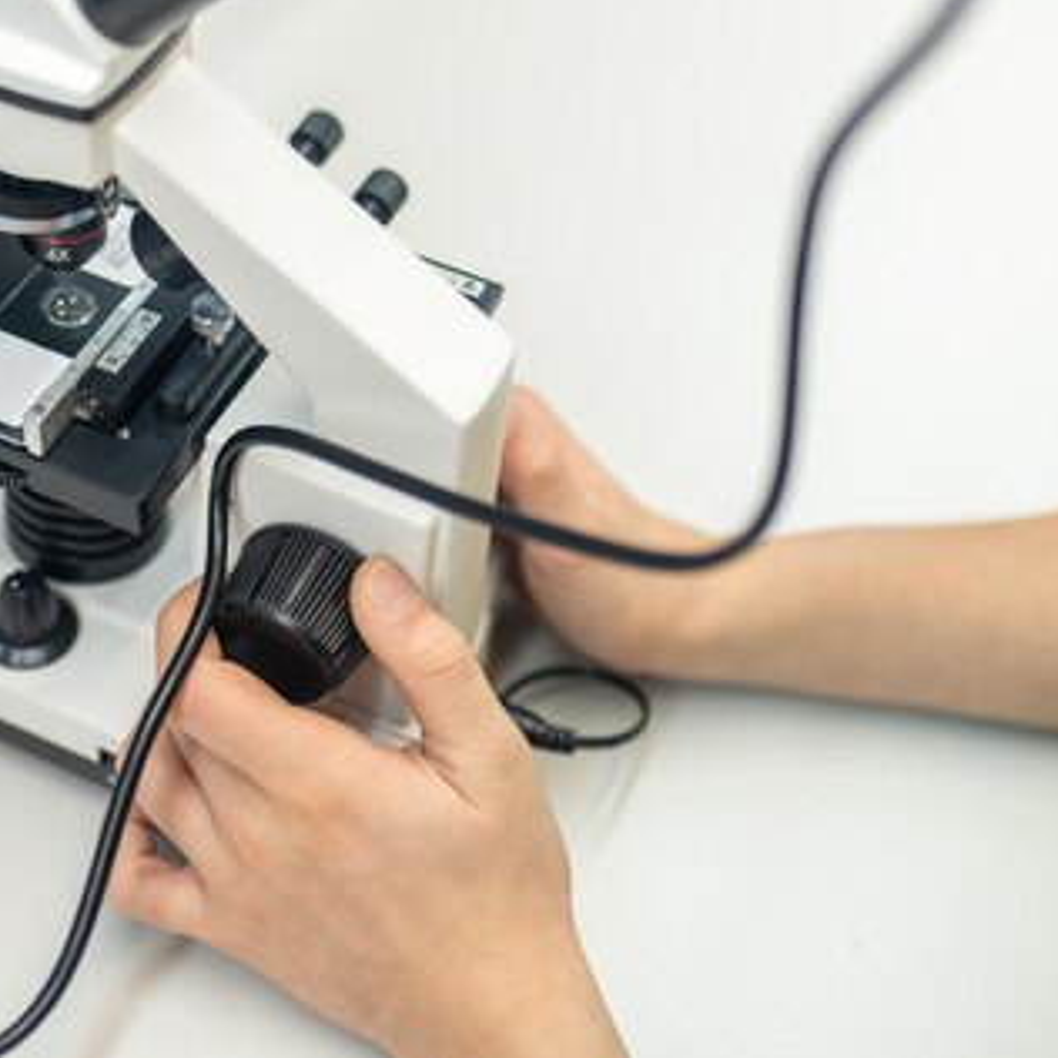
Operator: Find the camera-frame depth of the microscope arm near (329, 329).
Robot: Its depth is about 68.0 cm.
